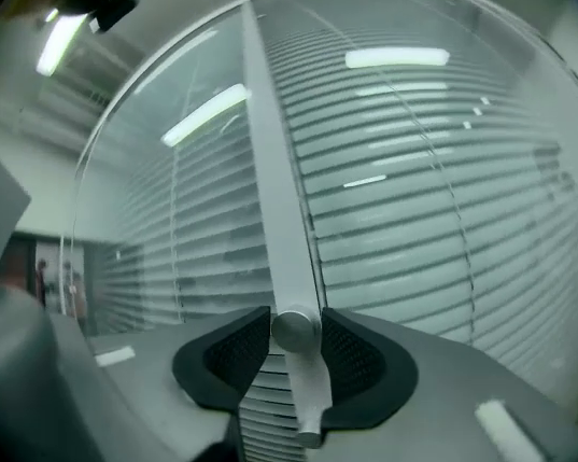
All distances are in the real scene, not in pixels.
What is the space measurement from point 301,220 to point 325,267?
4.6 centimetres

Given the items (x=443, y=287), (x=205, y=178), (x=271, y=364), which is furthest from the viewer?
(x=205, y=178)

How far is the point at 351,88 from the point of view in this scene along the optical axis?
15.3 centimetres

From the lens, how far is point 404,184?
0.408ft

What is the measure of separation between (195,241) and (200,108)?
24.1 cm

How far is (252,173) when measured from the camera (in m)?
0.174

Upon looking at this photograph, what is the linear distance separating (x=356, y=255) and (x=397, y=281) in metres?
0.042

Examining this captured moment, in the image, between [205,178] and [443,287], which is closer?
[443,287]

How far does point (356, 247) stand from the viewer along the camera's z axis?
0.130 meters

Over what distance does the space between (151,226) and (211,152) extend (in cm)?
15.8

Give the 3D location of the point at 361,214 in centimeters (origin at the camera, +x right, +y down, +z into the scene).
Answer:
(6.2, -1.4, 13.3)

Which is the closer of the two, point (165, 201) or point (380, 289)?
point (380, 289)

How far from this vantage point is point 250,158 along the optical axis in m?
0.179

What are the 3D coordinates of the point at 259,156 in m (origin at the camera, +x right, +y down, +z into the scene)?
(-0.028, -0.071, 0.147)

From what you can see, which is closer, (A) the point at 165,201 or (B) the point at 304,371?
(B) the point at 304,371

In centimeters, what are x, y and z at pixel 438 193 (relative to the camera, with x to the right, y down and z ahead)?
(13.6, -3.6, 11.3)

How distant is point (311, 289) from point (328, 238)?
0.046 m

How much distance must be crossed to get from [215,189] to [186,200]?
5.4 centimetres

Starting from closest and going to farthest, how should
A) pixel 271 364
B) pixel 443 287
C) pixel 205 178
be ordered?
pixel 443 287 < pixel 271 364 < pixel 205 178

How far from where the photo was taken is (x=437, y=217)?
4.39 inches

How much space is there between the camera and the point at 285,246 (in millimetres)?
127

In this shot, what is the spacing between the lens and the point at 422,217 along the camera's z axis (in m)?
0.116

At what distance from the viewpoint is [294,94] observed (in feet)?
0.572
